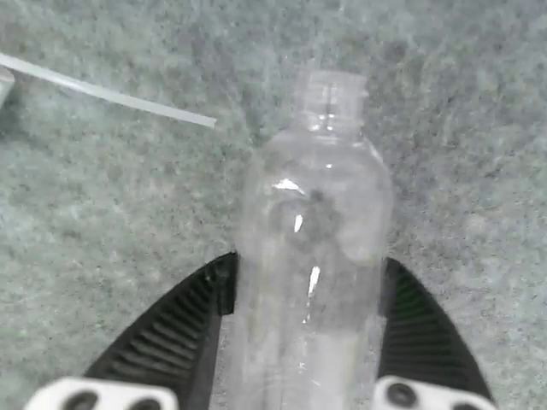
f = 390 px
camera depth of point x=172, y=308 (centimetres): 9.9
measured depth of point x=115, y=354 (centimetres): 8.3
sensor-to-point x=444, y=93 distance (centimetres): 13.9
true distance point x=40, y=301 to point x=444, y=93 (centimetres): 17.3
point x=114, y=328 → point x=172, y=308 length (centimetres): 7.7
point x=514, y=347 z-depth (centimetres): 17.9
